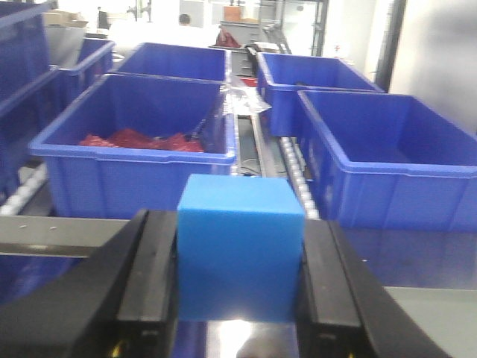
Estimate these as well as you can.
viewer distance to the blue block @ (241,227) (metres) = 0.094
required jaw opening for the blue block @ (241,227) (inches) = 1.3
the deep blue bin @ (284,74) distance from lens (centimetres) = 150.0
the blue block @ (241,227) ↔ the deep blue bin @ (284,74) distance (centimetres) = 147.2
